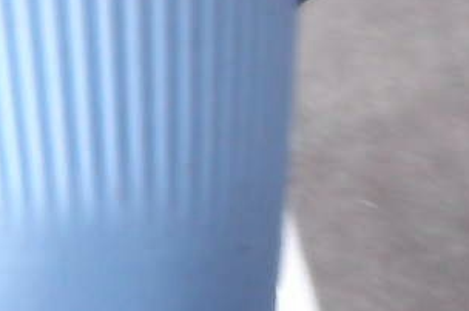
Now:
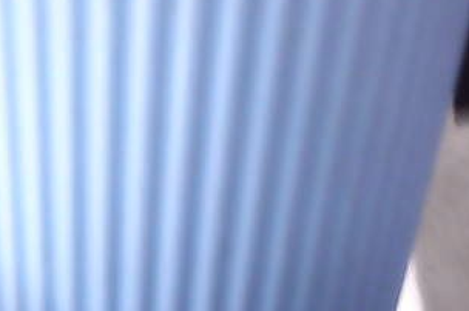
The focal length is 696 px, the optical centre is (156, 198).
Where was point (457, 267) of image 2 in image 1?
[333, 235]
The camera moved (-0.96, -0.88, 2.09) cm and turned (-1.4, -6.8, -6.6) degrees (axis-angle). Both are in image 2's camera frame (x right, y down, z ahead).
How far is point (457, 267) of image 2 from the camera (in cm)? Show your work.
Same point in image 1: (333, 235)
Lens distortion: small
With the camera's turn undone = (333, 235) rotated by (1.4, 6.8, 6.6) degrees = (419, 245)
Disparity in x = 419 - 457 = -38 px
Pixels from centre = 419 - 156 = 263 px
Depth = (focal length × move right - pixels from centre × move ahead) / disparity = (696 × (-0.96) - 263 × 2.09) / (-38) = (-668.16 - 549.67) / (-38) = -1217.83 / (-38) = 32.0 cm
